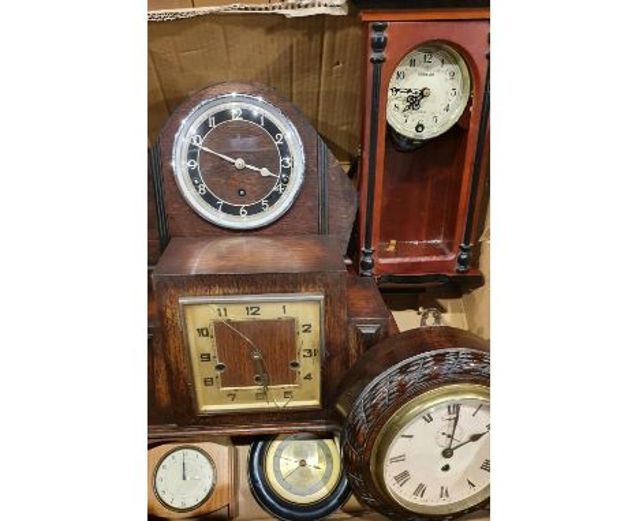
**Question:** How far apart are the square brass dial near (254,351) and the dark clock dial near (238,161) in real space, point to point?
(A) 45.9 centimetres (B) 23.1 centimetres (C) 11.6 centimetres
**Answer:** (B) 23.1 centimetres

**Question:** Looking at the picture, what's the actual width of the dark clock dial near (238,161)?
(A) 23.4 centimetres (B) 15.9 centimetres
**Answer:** (B) 15.9 centimetres

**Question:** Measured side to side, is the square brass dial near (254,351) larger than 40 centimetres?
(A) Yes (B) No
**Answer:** (B) No

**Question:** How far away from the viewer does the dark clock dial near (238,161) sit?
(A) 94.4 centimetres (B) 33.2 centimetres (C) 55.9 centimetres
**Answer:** (A) 94.4 centimetres

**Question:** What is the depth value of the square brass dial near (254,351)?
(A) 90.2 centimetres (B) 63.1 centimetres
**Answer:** (A) 90.2 centimetres

